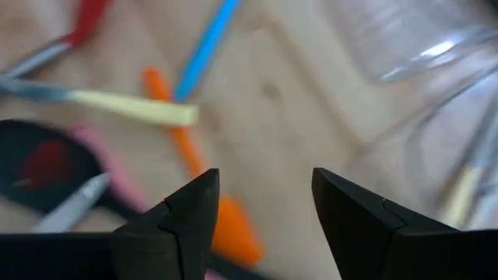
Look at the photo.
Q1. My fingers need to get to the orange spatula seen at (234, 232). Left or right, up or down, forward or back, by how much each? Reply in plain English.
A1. 2.2 cm left, 10.0 cm down and 8.6 cm forward from the fingertips.

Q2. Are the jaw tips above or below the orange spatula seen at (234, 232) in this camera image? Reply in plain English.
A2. The jaw tips appear above the orange spatula seen at (234, 232) in the camera image.

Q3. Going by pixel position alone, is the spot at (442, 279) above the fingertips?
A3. No.

